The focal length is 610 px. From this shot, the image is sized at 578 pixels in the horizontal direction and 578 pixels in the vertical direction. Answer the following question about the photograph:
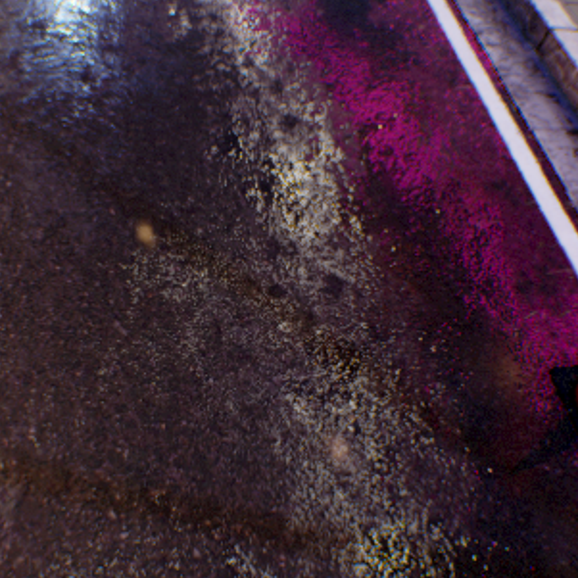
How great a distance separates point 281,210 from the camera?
3.13 metres

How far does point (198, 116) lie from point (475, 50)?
7.21 ft

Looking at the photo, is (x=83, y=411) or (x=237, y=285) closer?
(x=83, y=411)

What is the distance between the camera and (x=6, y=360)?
228cm

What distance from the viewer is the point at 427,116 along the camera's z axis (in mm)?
3920

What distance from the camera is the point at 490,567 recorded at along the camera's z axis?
226 cm

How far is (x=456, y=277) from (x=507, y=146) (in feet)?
3.98

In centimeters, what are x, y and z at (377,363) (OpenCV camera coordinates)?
(37, 33, 270)

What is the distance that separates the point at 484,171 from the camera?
12.2ft

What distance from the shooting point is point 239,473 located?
2238 millimetres

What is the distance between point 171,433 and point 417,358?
1148 millimetres

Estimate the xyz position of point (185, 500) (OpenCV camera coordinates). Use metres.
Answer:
(-0.38, 0.76, 2.13)

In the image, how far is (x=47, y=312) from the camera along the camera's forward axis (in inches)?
96.6

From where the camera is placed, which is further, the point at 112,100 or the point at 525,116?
the point at 525,116

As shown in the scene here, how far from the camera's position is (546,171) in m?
3.84

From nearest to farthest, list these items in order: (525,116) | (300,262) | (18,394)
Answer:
1. (18,394)
2. (300,262)
3. (525,116)

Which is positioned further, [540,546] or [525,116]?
[525,116]

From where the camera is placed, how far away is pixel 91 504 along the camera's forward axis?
204 centimetres

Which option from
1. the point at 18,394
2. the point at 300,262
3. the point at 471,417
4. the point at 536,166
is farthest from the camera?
the point at 536,166

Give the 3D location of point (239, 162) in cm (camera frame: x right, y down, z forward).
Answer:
(-28, -66, 328)

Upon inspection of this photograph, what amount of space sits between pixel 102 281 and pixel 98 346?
1.10 feet

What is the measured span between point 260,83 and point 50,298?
1950mm

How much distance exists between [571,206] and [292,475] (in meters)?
2.40
